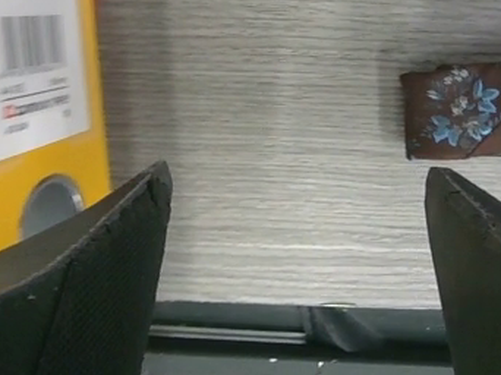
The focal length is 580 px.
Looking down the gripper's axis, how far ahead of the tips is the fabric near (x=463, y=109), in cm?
around 5.4 cm

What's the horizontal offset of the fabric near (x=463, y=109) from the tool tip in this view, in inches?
2.3 in to the right

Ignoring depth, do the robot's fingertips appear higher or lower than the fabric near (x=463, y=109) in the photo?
lower

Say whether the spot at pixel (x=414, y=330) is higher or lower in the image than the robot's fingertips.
lower

